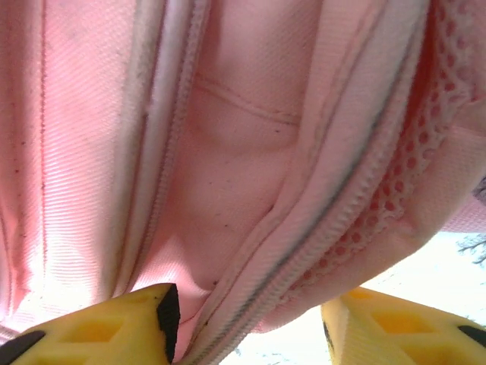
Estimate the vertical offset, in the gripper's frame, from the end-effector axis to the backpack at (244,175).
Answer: Up 3.8 cm
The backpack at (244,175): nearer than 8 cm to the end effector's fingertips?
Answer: Yes
